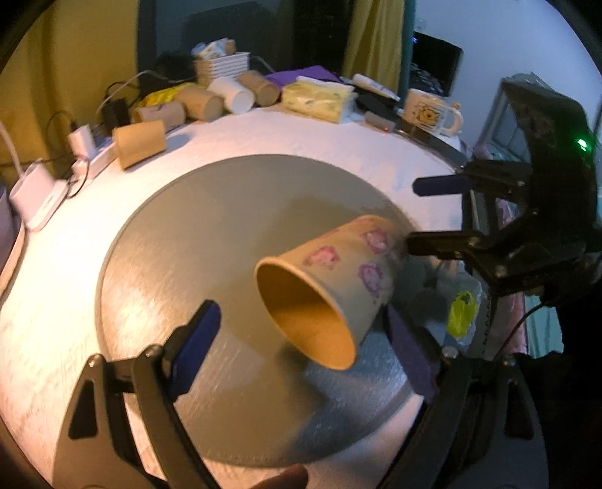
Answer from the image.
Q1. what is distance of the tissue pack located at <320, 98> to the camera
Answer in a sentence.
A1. Seen from the camera, the tissue pack located at <320, 98> lies at a depth of 34.7 centimeters.

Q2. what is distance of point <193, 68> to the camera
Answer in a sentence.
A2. Seen from the camera, point <193, 68> lies at a depth of 41.3 centimeters.

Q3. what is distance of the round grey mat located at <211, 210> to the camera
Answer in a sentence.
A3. Seen from the camera, the round grey mat located at <211, 210> lies at a depth of 21.6 centimeters.

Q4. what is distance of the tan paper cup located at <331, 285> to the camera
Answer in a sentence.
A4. Seen from the camera, the tan paper cup located at <331, 285> lies at a depth of 9.3 centimeters.

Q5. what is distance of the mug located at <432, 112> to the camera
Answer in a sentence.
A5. Seen from the camera, the mug located at <432, 112> lies at a depth of 36.1 centimeters.

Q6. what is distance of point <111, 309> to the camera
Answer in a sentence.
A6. Seen from the camera, point <111, 309> lies at a depth of 13.8 centimeters.

